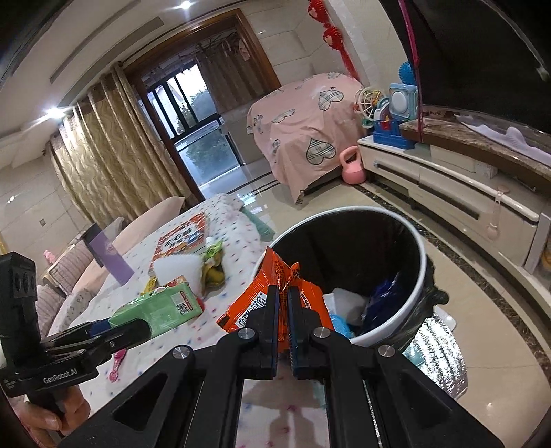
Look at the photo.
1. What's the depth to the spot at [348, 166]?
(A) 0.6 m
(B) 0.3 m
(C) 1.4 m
(C) 1.4 m
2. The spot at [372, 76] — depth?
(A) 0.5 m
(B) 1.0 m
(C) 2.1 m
(B) 1.0 m
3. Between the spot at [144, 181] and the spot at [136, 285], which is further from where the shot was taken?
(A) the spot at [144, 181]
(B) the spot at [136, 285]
(A) the spot at [144, 181]
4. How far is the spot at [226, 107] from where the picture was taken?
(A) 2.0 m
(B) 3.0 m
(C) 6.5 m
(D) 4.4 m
(B) 3.0 m
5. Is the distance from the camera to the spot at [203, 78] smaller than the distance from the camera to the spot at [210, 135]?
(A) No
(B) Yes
(B) Yes
